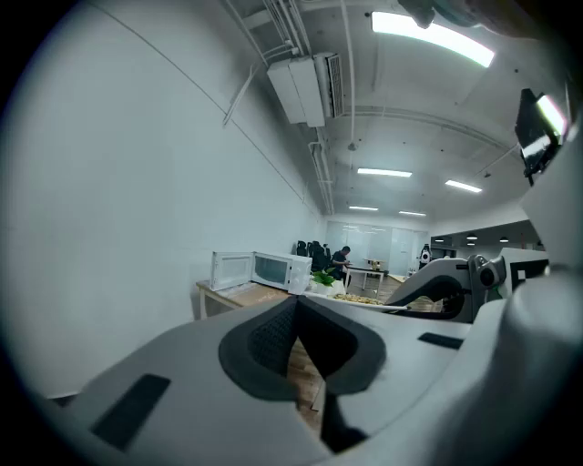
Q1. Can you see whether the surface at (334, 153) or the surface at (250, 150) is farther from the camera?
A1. surface at (334, 153)

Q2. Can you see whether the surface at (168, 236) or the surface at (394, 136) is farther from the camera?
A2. surface at (394, 136)

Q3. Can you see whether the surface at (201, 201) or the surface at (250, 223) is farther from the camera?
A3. surface at (250, 223)

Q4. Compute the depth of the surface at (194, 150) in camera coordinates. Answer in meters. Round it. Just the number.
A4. 0.8

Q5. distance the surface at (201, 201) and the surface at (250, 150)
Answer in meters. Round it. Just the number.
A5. 0.8

